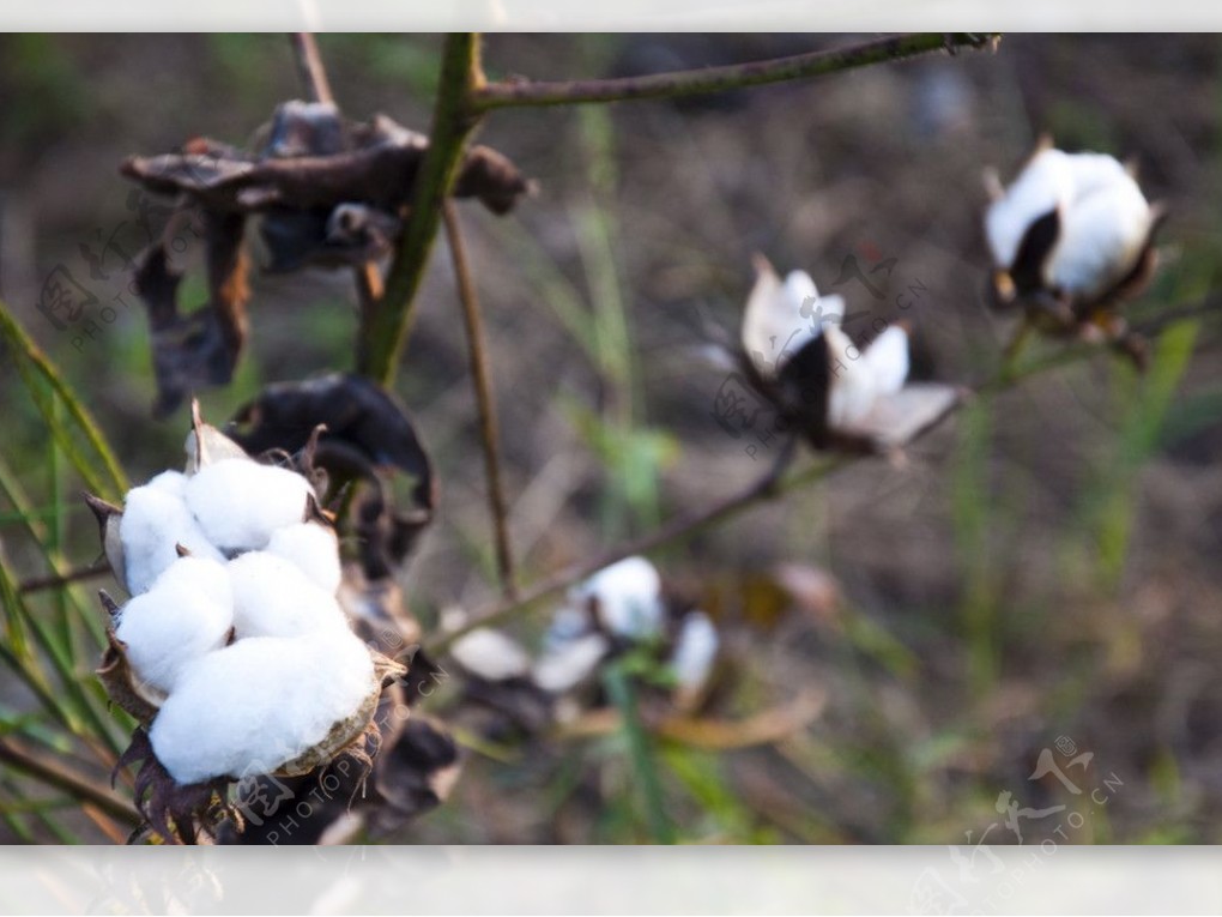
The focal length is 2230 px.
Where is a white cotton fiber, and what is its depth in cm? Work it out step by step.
Location: (259, 704)
Endpoints: (156, 750), (368, 656)
Size in the image = sqrt((368 - 156)**2 + (750 - 656)**2) = 232 px
Actual size ~ 4.7 cm
Depth = focal length * actual size / size in the image = 2230 * 4.7 / 232 = 45.2 cm
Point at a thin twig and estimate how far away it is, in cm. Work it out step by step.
Location: (726, 73)
Endpoints: (476, 103), (993, 38)
Size in the image = sqrt((993 - 476)**2 + (103 - 38)**2) = 521 px
Actual size ~ 11.7 cm
Depth = focal length * actual size / size in the image = 2230 * 11.7 / 521 = 50.1 cm
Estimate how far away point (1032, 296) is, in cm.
64.2
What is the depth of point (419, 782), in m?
0.580
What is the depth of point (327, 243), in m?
0.556
